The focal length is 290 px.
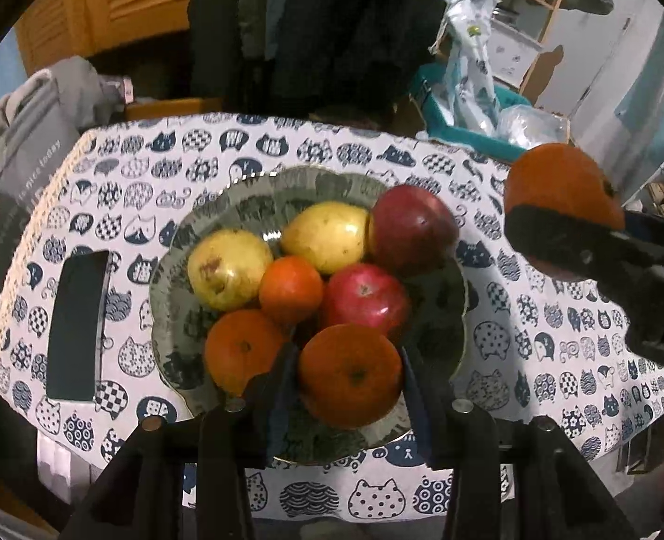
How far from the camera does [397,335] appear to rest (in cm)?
19.3

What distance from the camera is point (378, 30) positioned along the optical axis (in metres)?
0.418

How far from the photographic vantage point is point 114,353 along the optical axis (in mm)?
200

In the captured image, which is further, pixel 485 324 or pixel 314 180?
pixel 314 180

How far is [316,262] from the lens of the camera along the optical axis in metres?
0.222

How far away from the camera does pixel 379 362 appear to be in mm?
100

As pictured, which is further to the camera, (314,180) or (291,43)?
(291,43)

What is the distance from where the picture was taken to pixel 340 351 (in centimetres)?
10.2

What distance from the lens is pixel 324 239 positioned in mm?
217

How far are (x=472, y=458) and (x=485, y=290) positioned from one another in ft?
0.734

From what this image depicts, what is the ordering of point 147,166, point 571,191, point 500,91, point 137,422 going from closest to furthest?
point 571,191 → point 137,422 → point 147,166 → point 500,91

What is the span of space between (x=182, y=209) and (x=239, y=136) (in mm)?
111

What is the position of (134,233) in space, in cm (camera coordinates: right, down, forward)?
(-21.7, -4.1, 26.0)

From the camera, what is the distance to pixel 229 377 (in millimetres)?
168

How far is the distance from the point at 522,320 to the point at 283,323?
0.239 meters

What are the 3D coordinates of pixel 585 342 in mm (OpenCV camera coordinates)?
(331, 94, 258)

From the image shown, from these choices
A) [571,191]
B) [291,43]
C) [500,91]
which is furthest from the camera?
[500,91]

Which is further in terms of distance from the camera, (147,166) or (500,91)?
(500,91)

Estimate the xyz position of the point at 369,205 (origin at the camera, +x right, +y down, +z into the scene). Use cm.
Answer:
(3.6, -6.1, 26.9)

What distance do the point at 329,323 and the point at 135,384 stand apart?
6.98 inches

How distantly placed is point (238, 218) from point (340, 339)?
21.5 centimetres

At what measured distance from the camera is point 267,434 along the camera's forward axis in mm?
66

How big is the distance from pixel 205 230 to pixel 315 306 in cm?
13.6
